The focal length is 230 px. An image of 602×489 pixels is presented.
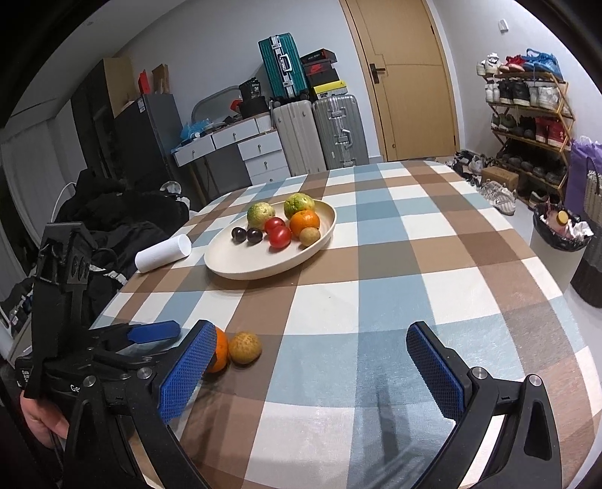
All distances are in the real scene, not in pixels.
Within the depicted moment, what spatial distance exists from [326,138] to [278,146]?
1.304 ft

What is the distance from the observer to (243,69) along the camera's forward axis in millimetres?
1627

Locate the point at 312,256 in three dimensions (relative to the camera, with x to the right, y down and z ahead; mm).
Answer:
(0, -4, 298)

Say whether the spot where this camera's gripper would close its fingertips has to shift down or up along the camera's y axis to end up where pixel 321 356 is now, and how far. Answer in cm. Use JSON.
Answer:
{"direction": "down", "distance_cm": 4.3}

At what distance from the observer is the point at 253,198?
59.2cm

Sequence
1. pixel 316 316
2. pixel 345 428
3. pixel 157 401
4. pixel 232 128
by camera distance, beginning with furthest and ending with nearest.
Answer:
pixel 232 128
pixel 316 316
pixel 345 428
pixel 157 401

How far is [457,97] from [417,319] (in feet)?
8.91

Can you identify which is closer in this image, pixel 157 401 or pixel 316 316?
pixel 157 401

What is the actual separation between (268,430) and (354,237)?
254mm

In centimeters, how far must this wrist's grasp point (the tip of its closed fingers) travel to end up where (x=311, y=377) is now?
6.5

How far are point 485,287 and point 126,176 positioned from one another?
2.88 meters

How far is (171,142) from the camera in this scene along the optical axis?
1.76 m

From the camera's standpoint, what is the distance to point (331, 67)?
143.6 centimetres

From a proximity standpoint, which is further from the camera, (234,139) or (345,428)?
(234,139)

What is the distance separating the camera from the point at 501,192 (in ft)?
3.22

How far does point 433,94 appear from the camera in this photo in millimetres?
1707

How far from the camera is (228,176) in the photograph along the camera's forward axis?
2.26m

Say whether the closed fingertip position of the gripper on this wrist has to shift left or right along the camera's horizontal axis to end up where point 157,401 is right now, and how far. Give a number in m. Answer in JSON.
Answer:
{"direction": "left", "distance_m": 0.055}

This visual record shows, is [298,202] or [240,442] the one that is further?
[298,202]

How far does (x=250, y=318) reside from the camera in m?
0.23

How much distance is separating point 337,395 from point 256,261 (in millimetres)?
218

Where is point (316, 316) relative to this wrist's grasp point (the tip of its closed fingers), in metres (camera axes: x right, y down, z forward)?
(0.003, 0.017, 0.087)

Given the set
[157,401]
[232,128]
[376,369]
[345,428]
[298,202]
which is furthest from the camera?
[232,128]

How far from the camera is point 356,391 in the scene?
0.479ft

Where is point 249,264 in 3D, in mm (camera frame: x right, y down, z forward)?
(-88, 6, 315)

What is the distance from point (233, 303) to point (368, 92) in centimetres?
238.6

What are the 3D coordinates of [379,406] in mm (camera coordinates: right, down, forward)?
(47, 101, 132)
